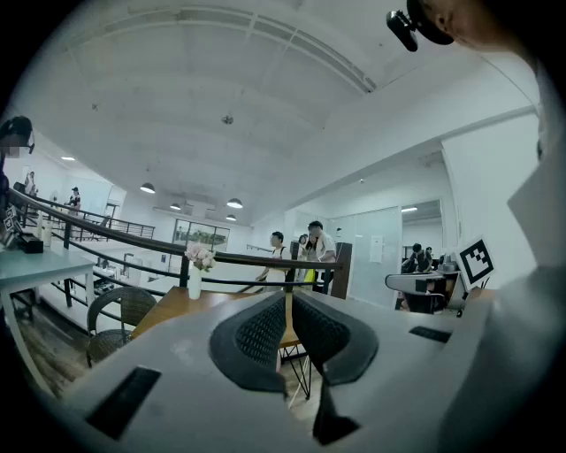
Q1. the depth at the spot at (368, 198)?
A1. 329 centimeters.

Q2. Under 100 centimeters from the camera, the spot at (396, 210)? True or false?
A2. False.

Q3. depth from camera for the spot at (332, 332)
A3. 6 centimeters.

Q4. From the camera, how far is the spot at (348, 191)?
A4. 352 centimeters.

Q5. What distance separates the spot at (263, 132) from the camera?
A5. 271 centimeters.

